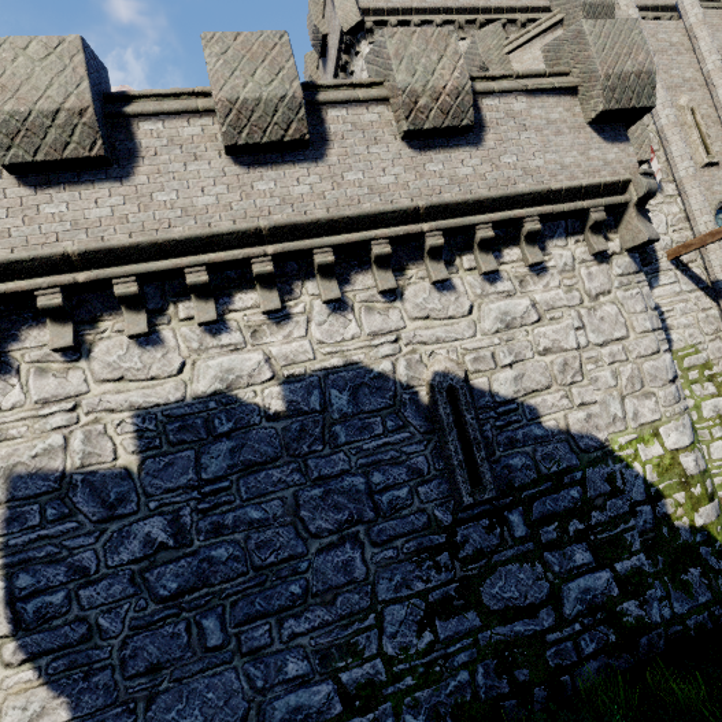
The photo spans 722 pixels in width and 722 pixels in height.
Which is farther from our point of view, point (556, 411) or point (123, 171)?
point (556, 411)

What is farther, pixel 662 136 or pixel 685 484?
pixel 662 136

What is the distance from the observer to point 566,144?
8286mm

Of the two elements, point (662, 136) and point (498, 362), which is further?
point (662, 136)

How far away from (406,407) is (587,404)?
11.5 ft

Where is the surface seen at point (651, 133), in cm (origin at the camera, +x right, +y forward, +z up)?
(1012, 1456, 793)

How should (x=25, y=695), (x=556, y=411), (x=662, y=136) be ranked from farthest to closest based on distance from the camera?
(x=662, y=136), (x=556, y=411), (x=25, y=695)

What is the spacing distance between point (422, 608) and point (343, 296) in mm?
5199

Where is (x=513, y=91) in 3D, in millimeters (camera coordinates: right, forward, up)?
(2945, 8151, 5226)

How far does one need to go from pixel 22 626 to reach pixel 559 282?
393 inches

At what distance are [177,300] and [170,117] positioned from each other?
2917 mm

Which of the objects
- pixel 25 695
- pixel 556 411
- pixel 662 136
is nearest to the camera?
pixel 25 695

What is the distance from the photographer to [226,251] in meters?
6.92

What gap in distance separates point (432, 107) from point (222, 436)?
6494 millimetres

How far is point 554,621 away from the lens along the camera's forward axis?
291 inches

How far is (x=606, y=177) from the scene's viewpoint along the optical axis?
8375mm

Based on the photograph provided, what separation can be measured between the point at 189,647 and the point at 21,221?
21.2 feet

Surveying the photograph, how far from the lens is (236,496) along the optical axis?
6795 mm

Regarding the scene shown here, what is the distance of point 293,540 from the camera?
22.5 ft

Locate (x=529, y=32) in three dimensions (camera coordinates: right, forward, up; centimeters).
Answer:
(608, 1507, 1185)

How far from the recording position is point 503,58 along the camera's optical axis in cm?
1547

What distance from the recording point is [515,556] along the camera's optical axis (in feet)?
24.4

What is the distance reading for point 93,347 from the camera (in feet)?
22.1
